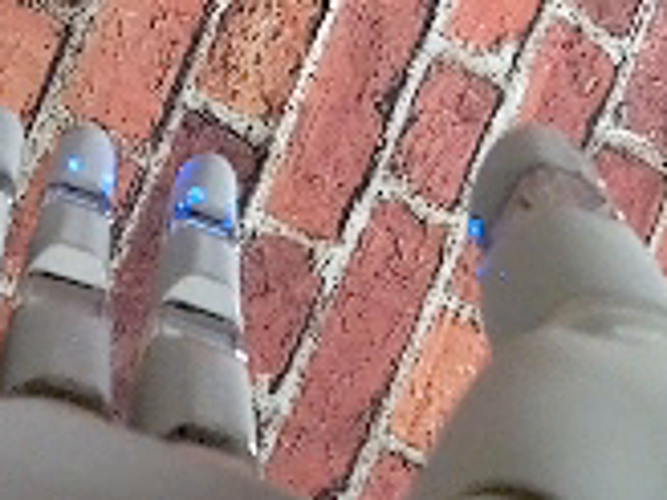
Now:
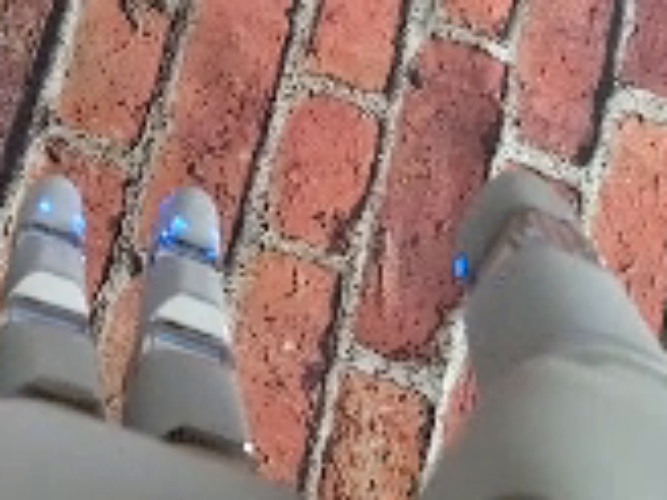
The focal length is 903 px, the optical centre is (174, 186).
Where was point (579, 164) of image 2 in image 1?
out of view
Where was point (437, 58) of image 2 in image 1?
out of view
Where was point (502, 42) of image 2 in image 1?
out of view
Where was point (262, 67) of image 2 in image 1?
out of view
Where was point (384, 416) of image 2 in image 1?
out of view
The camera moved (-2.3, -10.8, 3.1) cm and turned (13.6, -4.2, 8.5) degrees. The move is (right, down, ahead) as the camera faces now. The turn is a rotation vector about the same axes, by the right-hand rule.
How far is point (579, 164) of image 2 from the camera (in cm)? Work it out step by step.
In image 1: out of view, so can't triangulate
Estimated depth ≈ 56.3 cm
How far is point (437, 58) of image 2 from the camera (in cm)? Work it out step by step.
In image 1: out of view, so can't triangulate
Estimated depth ≈ 56.3 cm
